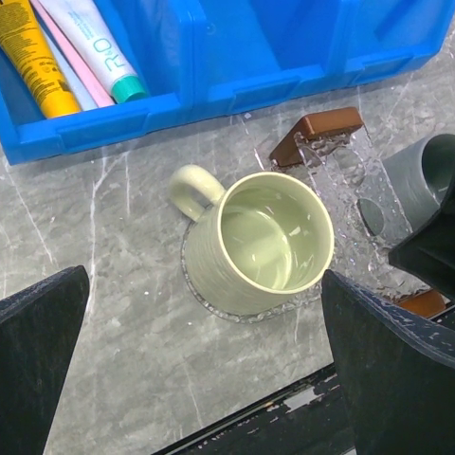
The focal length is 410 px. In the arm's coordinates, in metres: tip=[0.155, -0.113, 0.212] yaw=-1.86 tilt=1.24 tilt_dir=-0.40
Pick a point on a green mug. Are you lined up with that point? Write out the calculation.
Green mug: pixel (258, 244)
Going straight down, the gripper lands at: (137, 329)
Offset right in the image ≈ 0.104 m
Offset up in the image ≈ 0.080 m
Image right, in the arm's axes = (cos(yaw), sin(yaw)) = (cos(-1.86), sin(-1.86)) = (-0.285, -0.958)
Image up, in the arm's axes = (-sin(yaw), cos(yaw)) = (0.958, -0.285)
Move = offset right × image right + offset up × image up = 0.104 × (-0.285, -0.958) + 0.080 × (0.958, -0.285) = (0.047, -0.122) m
New position = tip + move = (0.155, -0.113) + (0.047, -0.122) = (0.202, -0.235) m
Length of the move = √(0.047² + (-0.122)²) = 0.131 m
Lined up (within 0.02 m)? 0.131 ≥ 0.02, so no
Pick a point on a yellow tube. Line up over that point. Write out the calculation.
Yellow tube: pixel (29, 59)
Going straight down, the gripper lands at: (137, 329)
Offset right in the image ≈ -0.110 m
Offset up in the image ≈ 0.217 m
Image right, in the arm's axes = (cos(yaw), sin(yaw)) = (cos(-1.86), sin(-1.86)) = (-0.285, -0.958)
Image up, in the arm's axes = (-sin(yaw), cos(yaw)) = (0.958, -0.285)
Move = offset right × image right + offset up × image up = -0.110 × (-0.285, -0.958) + 0.217 × (0.958, -0.285) = (0.239, 0.044) m
New position = tip + move = (0.155, -0.113) + (0.239, 0.044) = (0.394, -0.069) m
Length of the move = √(0.239² + 0.044²) = 0.243 m
Lined up already (within 0.02 m)? 0.243 ≥ 0.02, so no
